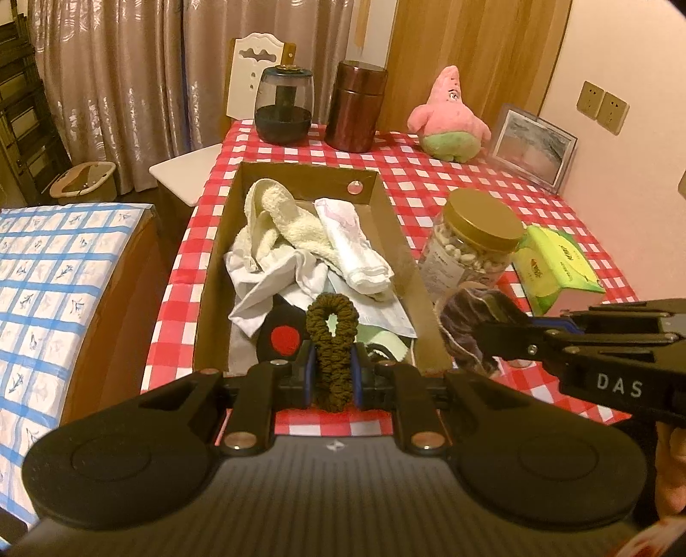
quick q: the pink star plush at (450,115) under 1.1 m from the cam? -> yes
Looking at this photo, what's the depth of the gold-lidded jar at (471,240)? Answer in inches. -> 11.5 in
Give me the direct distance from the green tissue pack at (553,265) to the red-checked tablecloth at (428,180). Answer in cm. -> 33.5 cm
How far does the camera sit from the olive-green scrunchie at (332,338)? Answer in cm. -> 15.8 cm
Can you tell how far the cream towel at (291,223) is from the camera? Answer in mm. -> 334 mm
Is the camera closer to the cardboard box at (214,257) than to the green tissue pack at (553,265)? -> yes
